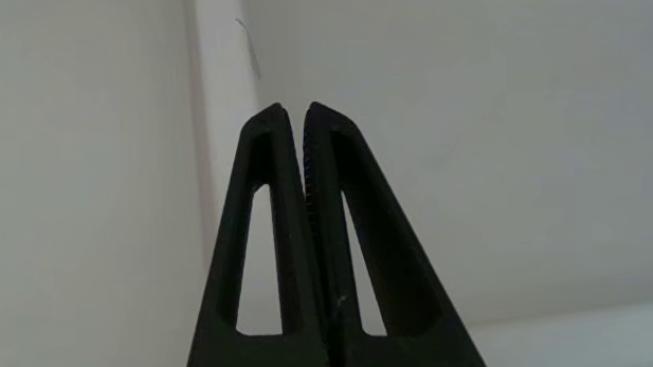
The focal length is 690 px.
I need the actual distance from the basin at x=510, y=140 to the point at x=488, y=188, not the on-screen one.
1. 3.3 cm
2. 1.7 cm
1
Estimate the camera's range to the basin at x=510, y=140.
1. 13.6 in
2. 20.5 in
1
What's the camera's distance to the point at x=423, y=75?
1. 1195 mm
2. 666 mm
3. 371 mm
3
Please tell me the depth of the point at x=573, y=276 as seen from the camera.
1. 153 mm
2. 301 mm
2
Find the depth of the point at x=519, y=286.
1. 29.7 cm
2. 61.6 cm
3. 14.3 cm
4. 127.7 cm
1
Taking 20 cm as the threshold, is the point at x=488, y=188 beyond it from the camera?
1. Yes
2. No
1
